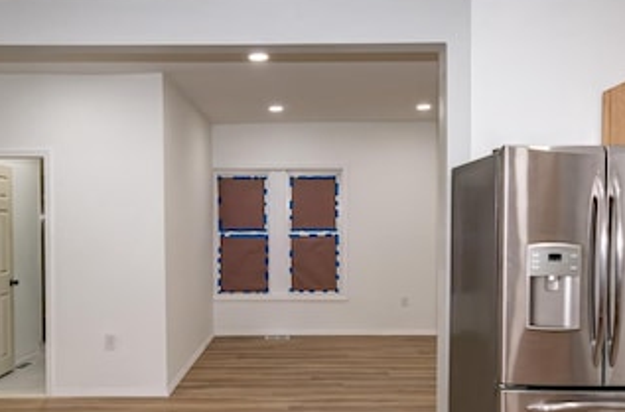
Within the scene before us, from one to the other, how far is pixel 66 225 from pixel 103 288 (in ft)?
1.94

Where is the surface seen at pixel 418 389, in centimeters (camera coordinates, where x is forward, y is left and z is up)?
(534, -88, -154)

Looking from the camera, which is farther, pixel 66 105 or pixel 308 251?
pixel 308 251

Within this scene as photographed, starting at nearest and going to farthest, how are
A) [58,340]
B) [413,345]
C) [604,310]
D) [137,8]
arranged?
[604,310] → [137,8] → [58,340] → [413,345]

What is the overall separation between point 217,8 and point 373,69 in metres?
1.93

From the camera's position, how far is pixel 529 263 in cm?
261

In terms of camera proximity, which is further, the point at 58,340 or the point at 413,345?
the point at 413,345

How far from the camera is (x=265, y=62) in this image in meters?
4.76

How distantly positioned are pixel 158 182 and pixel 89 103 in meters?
0.84

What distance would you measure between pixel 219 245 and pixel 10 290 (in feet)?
8.25

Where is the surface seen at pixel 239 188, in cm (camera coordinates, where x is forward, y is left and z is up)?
(765, 90, 21)

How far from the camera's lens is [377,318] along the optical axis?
7669 mm

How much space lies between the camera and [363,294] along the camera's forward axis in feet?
25.2

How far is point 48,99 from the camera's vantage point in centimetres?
500

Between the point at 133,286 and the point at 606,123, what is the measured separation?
3548mm

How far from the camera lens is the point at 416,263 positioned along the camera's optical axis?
25.2 feet

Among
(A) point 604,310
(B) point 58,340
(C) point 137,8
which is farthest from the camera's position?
(B) point 58,340

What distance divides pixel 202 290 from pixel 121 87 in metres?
2.66

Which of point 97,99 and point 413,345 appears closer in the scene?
point 97,99

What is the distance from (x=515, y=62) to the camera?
11.7ft

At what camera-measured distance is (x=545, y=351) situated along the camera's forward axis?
2619mm

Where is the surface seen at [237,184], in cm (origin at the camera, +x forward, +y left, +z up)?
(765, 92, 26)

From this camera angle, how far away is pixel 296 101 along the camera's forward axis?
634cm
